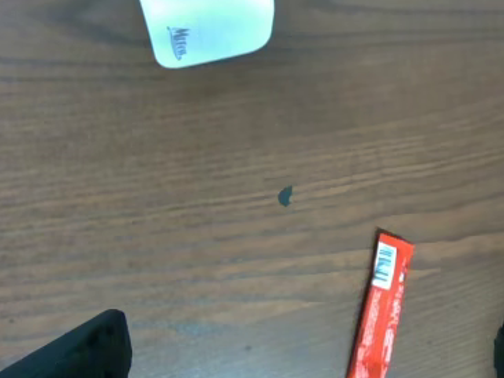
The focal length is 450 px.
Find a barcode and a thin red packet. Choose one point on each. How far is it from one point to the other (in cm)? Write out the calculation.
Barcode: pixel (386, 251), depth ≈ 34.5 cm
Thin red packet: pixel (380, 319), depth ≈ 33.3 cm
Gap across the image ≈ 4.9 cm
Depth gap = 34.5 − 33.3 = 1.2 cm
Straight-line distance = √(gap across the image² + depth gap²) = √(4.9² + 1.2²) = 5.0 cm
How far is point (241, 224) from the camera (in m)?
0.332
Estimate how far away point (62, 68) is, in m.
0.324
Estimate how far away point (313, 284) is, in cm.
33.6
